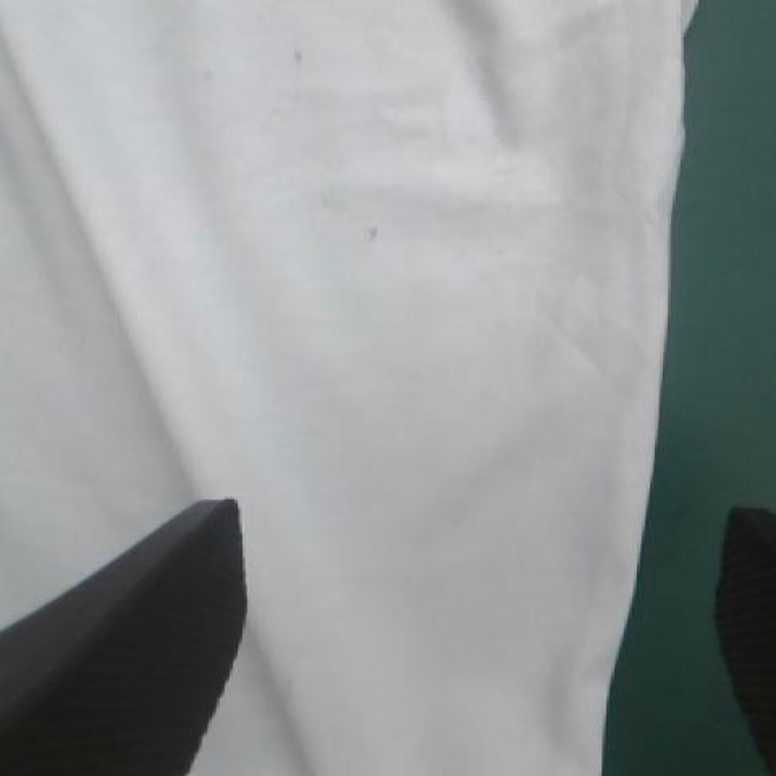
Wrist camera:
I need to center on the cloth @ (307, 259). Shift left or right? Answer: left
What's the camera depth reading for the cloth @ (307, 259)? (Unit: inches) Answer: 8.7
